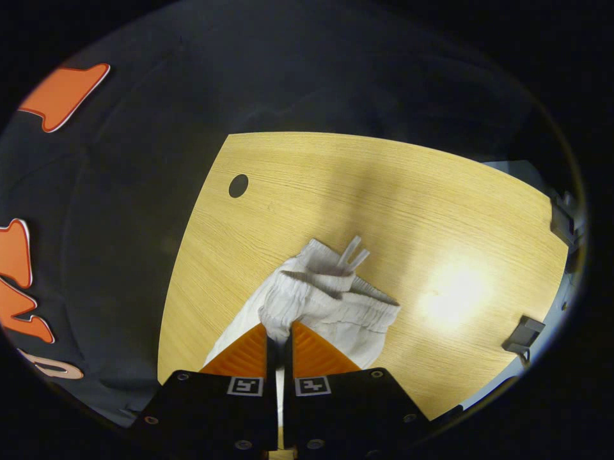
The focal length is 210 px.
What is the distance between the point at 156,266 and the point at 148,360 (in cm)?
45.0

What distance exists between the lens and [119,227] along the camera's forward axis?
1.015ft

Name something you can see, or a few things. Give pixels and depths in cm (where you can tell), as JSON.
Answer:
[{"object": "gathered waistband", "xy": [329, 297]}, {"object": "drawstring", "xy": [355, 262], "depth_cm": 25.8}]

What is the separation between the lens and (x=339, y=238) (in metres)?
0.276

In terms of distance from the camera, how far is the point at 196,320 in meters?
0.369

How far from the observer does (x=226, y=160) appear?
0.450 m

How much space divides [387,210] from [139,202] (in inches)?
19.00

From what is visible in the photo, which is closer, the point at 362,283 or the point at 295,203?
the point at 362,283

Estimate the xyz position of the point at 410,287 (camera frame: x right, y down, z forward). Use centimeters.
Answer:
(12.9, 7.6, 21.8)

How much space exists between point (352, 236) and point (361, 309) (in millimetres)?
108

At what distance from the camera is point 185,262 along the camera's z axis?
43.1cm

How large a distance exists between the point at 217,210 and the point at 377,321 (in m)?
0.384

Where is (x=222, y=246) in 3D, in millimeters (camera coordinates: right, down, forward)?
(-165, 38, 375)

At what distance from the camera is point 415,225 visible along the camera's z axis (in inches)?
9.18

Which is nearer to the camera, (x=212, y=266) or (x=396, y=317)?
(x=396, y=317)

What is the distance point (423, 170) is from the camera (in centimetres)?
24.1

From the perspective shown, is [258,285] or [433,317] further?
[258,285]

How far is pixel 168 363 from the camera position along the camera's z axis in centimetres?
40.5
